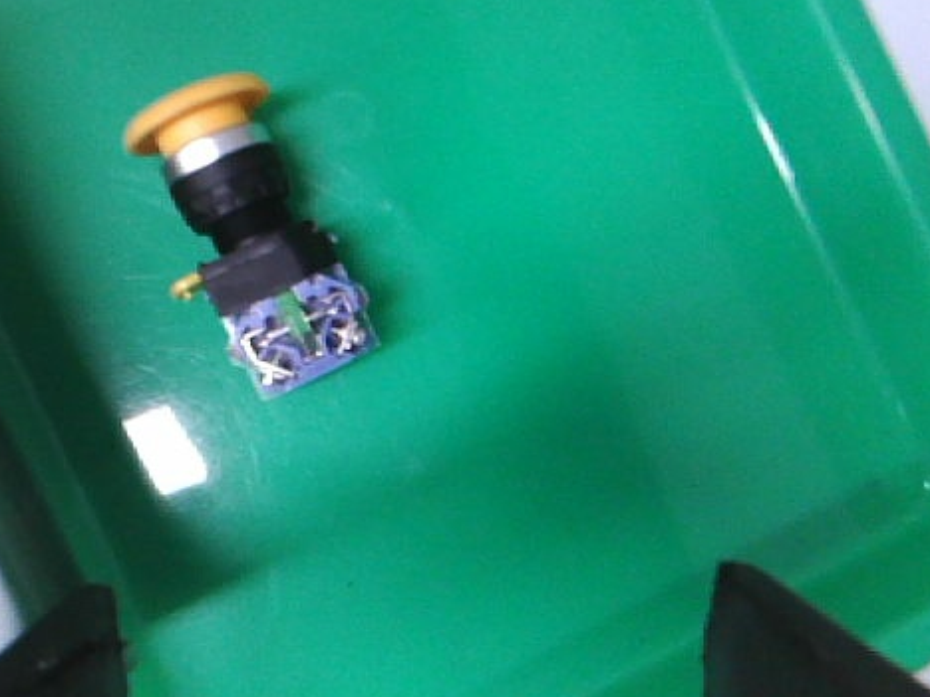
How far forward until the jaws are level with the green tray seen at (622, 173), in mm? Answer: 185 mm
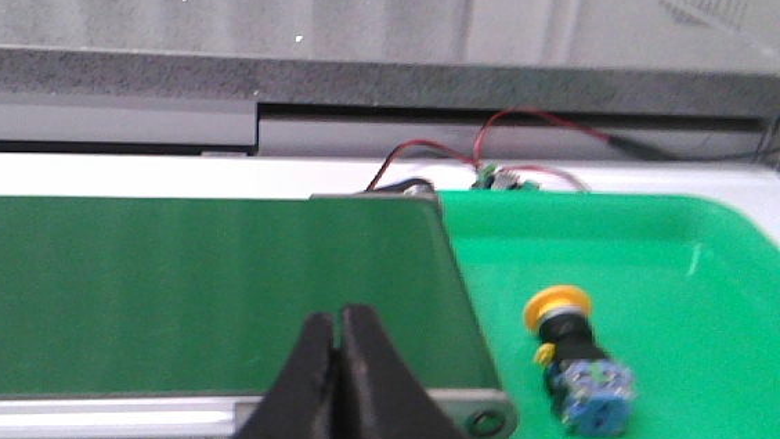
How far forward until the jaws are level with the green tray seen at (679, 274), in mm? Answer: 311 mm
